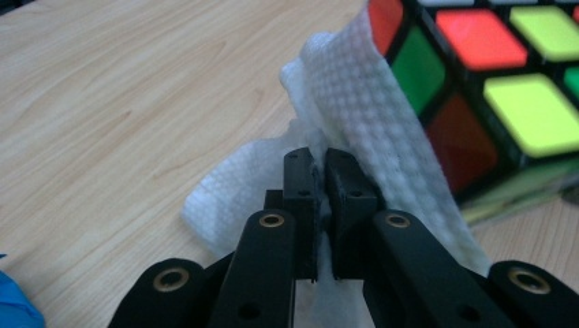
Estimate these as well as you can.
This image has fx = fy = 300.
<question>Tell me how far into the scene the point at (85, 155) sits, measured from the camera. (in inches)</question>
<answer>7.6 in</answer>
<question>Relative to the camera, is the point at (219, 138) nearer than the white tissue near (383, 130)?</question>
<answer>no</answer>
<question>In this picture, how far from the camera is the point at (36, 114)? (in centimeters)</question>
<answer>21.0 cm</answer>
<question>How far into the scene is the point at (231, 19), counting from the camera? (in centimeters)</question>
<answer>27.1 cm</answer>
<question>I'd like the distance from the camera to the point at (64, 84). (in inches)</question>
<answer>8.9 in</answer>
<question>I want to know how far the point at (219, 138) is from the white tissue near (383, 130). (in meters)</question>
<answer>0.144 m</answer>
